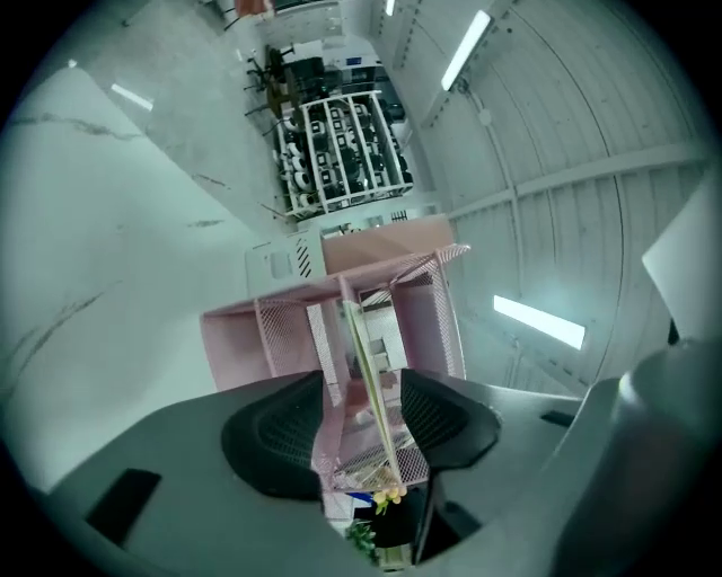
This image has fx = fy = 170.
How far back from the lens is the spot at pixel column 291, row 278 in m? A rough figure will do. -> 0.2
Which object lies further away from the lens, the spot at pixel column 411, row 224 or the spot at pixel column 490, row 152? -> spot at pixel column 490, row 152
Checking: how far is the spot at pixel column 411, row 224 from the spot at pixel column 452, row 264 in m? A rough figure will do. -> 3.3
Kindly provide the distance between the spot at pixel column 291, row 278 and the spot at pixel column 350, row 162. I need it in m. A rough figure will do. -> 2.9
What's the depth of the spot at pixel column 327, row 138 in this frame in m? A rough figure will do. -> 2.3
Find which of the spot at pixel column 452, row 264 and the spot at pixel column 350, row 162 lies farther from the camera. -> spot at pixel column 452, row 264
